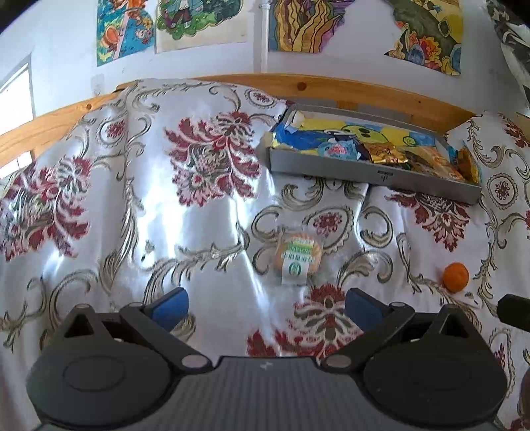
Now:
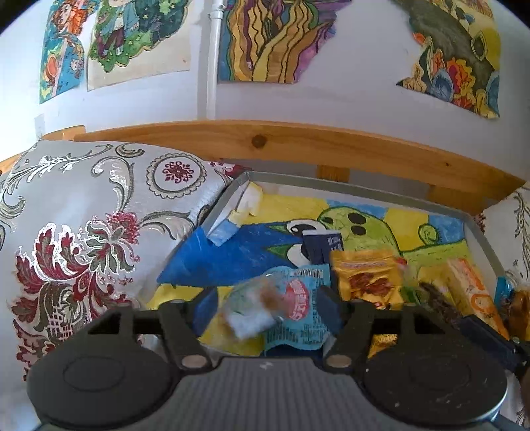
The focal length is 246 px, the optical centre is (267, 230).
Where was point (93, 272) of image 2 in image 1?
[227, 137]
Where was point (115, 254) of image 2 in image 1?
[239, 129]
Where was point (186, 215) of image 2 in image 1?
[272, 117]
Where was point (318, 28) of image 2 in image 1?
[333, 19]
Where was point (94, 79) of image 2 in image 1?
[163, 44]
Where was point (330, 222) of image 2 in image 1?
[348, 131]
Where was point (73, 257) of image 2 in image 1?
[210, 131]
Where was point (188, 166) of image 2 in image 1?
[264, 96]
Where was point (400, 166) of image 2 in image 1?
[389, 102]
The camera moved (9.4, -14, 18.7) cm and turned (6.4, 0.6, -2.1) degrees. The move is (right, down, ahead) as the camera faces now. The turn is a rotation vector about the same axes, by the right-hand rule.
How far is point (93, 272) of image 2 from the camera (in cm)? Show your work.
Same point in image 1: (227, 137)
Lens distortion: too large to triangulate
Depth ~ 17.5 cm
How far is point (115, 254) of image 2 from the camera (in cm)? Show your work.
Same point in image 1: (239, 129)
Lens distortion: too large to triangulate
Depth ~ 18.9 cm
